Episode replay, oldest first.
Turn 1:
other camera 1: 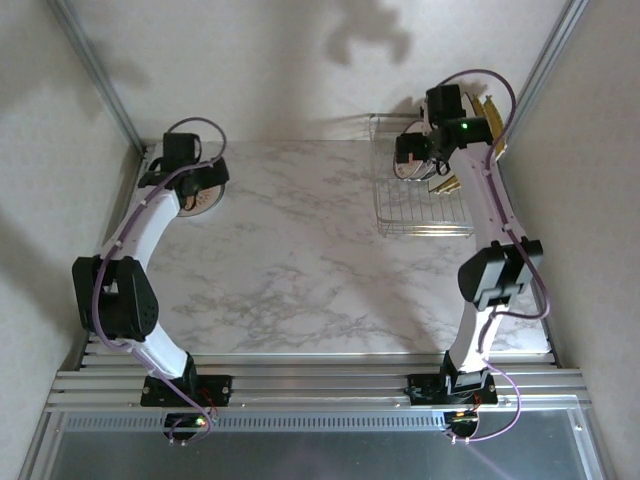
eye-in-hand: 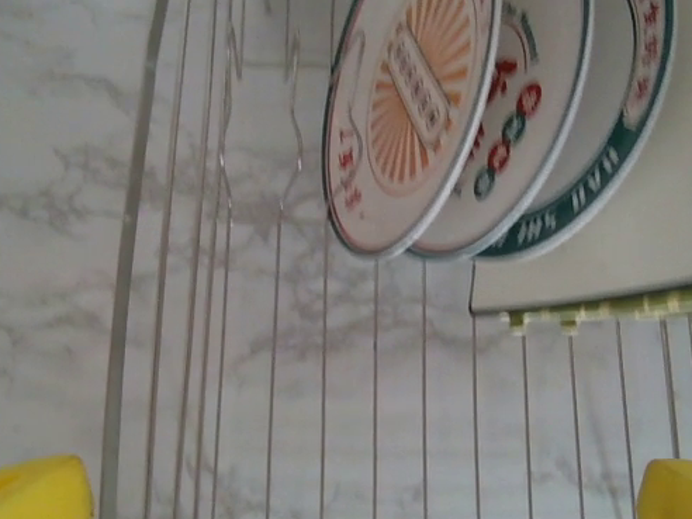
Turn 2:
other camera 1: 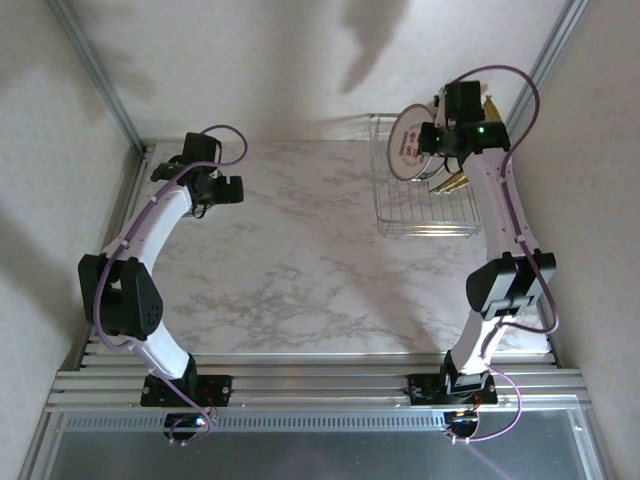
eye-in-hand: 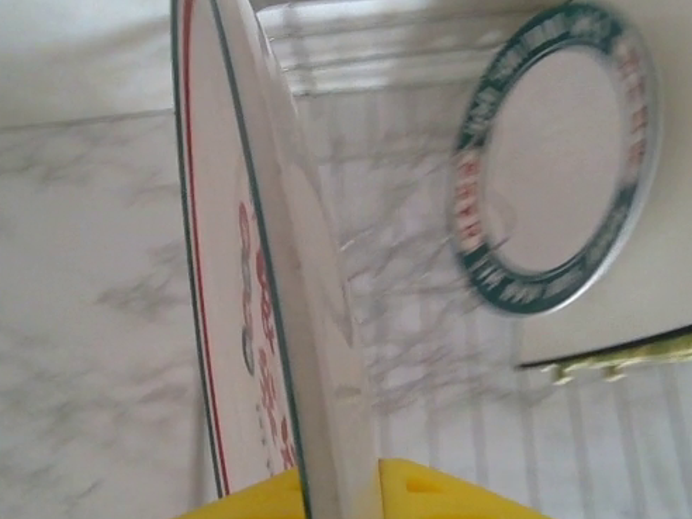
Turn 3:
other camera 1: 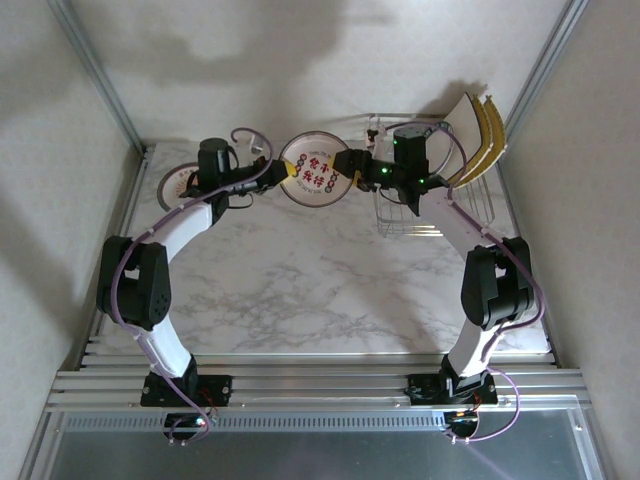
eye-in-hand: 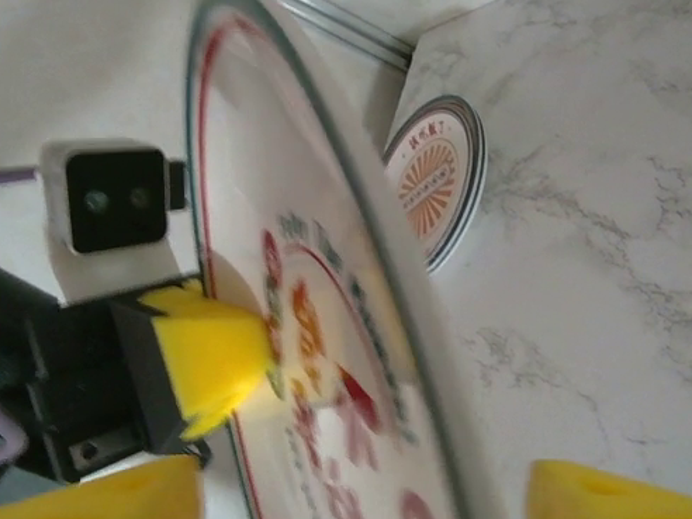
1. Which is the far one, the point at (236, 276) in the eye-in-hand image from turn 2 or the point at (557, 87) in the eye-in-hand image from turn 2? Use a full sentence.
Seen from the camera, of the point at (236, 276) in the eye-in-hand image from turn 2 and the point at (557, 87) in the eye-in-hand image from turn 2 the further one is the point at (557, 87) in the eye-in-hand image from turn 2.
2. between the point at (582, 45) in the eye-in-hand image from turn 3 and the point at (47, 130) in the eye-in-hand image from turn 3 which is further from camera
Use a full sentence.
Of the two, the point at (582, 45) in the eye-in-hand image from turn 3 and the point at (47, 130) in the eye-in-hand image from turn 3, the farther is the point at (47, 130) in the eye-in-hand image from turn 3.
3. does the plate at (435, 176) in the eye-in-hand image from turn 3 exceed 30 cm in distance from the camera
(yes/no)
Yes
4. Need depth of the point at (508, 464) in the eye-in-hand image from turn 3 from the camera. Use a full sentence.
Relative to the camera, the point at (508, 464) in the eye-in-hand image from turn 3 sits at a depth of 38.8 cm.
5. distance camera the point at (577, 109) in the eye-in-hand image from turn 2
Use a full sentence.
The depth of the point at (577, 109) in the eye-in-hand image from turn 2 is 30.3 cm.
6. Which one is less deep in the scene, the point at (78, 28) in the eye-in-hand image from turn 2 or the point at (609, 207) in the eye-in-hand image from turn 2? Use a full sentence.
Of the point at (78, 28) in the eye-in-hand image from turn 2 and the point at (609, 207) in the eye-in-hand image from turn 2, nearest the camera position is the point at (609, 207) in the eye-in-hand image from turn 2.
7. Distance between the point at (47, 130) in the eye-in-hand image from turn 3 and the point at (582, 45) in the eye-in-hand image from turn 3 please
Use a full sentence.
The distance of the point at (47, 130) in the eye-in-hand image from turn 3 from the point at (582, 45) in the eye-in-hand image from turn 3 is about 55.5 cm.
